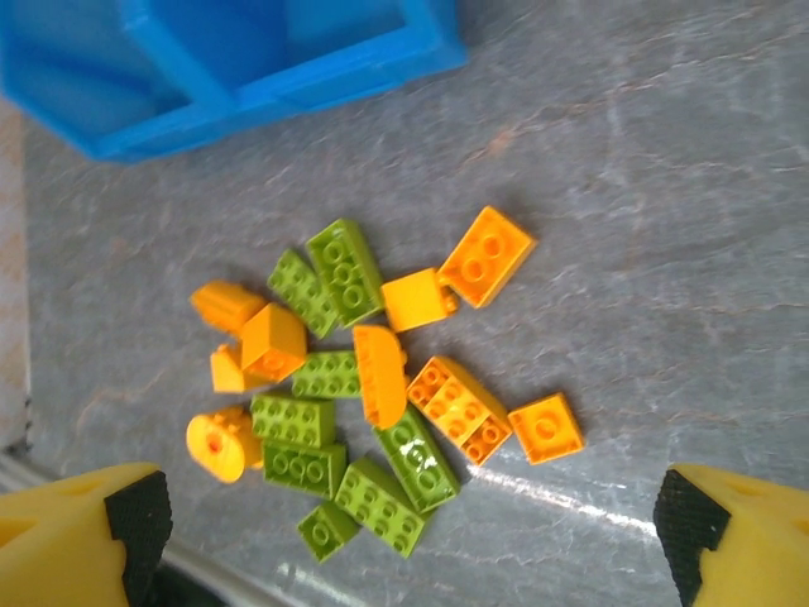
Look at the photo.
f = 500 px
How far to the left or right of where the gripper is pointing is the blue bin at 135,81? No need to be exact.
=> left: 0.22 m
Would you say the orange brick at 546,429 is left or right of the gripper?
=> right
How far is the blue bin from where the picture was taken? No need to be exact.
=> 0.40 m
on the wrist cam picture how far up or down is the blue bin from where the fingers aim
No need to be exact.
=> up: 0.06 m
